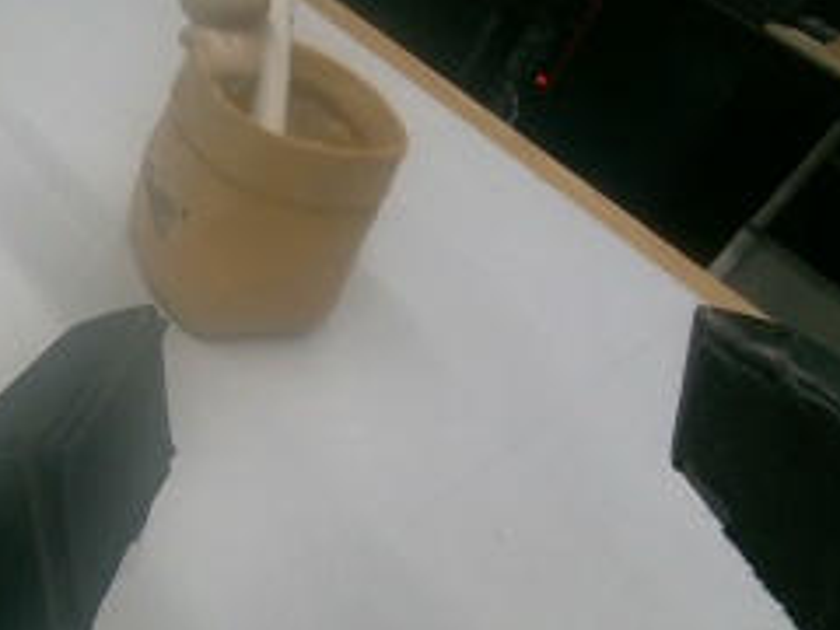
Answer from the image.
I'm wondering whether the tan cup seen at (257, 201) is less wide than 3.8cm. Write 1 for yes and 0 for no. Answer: 0
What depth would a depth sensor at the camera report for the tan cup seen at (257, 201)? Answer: 21.4cm.
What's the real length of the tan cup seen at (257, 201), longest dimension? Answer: 10.4cm.
